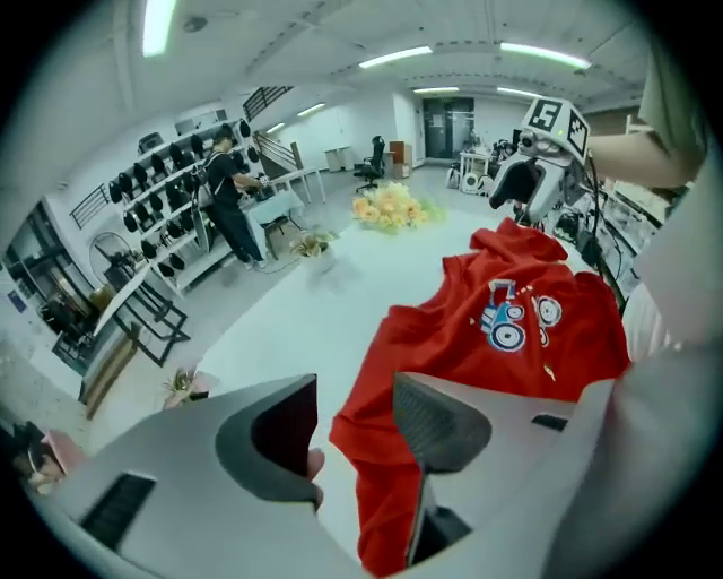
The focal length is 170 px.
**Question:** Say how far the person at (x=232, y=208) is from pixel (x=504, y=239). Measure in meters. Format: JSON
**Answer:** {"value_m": 2.086}

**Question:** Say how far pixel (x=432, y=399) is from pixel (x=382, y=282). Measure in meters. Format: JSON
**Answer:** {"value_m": 0.214}

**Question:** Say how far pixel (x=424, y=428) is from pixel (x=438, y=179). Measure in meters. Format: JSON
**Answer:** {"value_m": 5.007}

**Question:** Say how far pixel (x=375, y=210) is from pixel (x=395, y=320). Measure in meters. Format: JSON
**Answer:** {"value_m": 0.291}

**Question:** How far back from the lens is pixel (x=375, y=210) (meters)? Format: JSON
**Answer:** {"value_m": 0.381}

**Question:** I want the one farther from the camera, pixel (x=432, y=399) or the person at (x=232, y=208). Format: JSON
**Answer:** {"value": "person at (x=232, y=208)"}

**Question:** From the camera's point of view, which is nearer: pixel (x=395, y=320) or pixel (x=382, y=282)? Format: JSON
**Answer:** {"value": "pixel (x=395, y=320)"}

